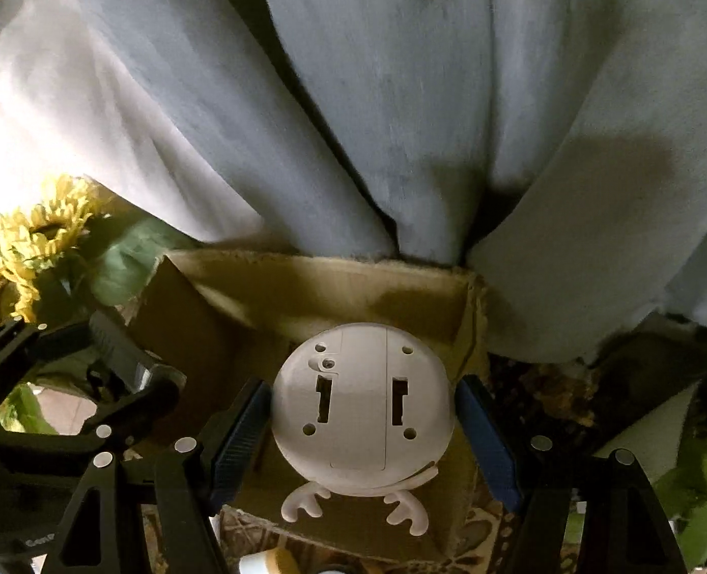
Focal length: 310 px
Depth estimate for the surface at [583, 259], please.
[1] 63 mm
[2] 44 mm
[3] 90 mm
[3] 90 mm
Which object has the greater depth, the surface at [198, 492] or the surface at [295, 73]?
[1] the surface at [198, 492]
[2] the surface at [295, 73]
[2] the surface at [295, 73]
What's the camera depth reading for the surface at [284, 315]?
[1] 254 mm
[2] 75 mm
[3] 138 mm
[1] 254 mm
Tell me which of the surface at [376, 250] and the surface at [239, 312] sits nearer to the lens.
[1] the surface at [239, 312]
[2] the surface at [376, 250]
[2] the surface at [376, 250]
